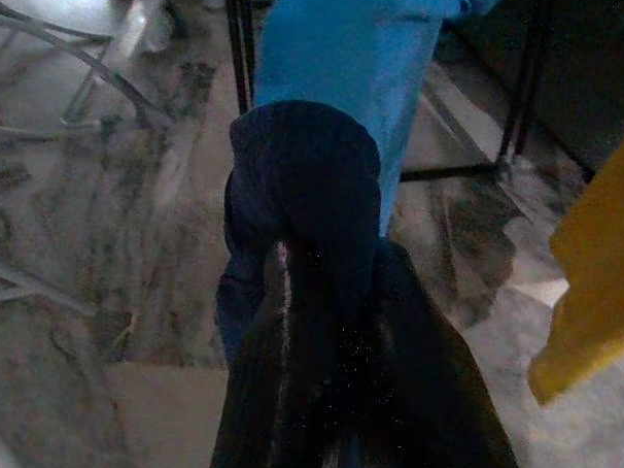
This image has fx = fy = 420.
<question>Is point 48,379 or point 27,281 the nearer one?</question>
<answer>Point 27,281</answer>
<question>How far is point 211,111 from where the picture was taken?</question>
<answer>39.9 inches</answer>
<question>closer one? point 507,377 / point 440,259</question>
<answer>Point 507,377</answer>
